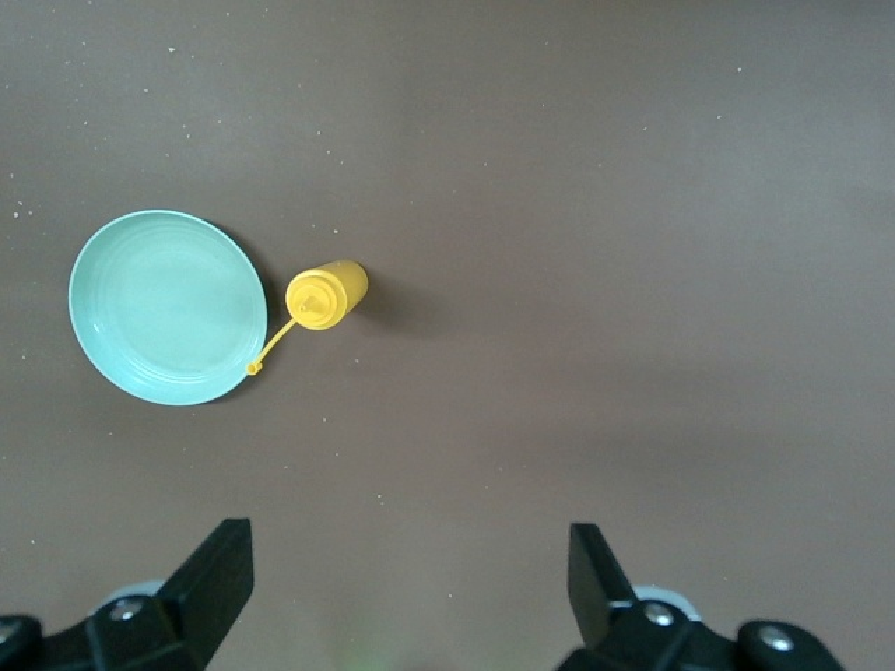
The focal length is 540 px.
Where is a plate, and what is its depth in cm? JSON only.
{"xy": [165, 294], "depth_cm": 55.5}
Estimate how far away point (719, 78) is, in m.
0.520
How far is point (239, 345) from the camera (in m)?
0.561
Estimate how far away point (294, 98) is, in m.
0.521
